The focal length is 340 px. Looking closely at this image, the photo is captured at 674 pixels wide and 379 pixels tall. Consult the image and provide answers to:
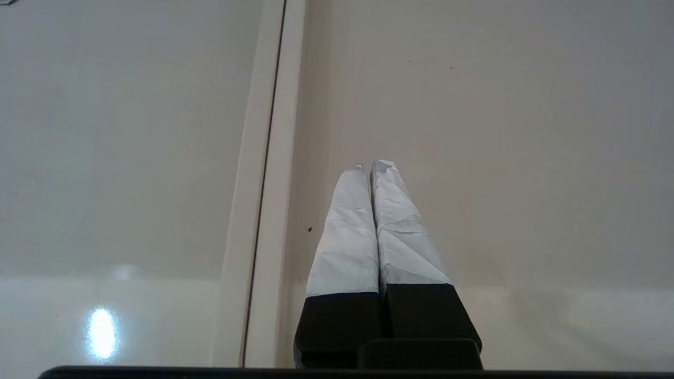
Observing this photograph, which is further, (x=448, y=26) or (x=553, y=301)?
(x=448, y=26)

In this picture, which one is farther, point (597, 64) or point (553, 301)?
point (597, 64)

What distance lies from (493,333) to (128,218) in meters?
0.218

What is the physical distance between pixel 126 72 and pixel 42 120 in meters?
0.065

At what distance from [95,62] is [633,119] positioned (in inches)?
15.44

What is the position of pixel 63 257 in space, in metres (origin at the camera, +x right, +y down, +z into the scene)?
(-0.160, 0.037, 0.198)

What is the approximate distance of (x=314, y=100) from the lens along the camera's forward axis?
0.240 meters

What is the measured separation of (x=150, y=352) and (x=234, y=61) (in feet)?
0.668

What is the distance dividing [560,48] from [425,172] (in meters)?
0.157

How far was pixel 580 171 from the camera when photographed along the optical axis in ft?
0.698

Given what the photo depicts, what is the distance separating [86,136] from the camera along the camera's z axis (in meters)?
0.234

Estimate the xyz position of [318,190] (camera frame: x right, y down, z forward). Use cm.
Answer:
(-1.2, -0.2, 20.9)

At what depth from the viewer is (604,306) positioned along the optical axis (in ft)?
0.585

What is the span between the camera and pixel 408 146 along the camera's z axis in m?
0.223

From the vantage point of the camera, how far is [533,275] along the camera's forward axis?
18.7 centimetres

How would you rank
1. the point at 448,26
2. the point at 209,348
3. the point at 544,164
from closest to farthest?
the point at 209,348, the point at 544,164, the point at 448,26

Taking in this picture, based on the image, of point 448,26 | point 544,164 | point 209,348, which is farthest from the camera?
point 448,26

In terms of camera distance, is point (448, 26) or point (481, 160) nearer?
point (481, 160)

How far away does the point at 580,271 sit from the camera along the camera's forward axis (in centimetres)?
18.6

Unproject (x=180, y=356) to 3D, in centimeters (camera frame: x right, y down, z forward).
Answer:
(-8.0, 8.2, 17.2)

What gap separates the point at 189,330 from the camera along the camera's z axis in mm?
177

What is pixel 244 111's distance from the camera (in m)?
0.243

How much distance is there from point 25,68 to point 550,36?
406 millimetres
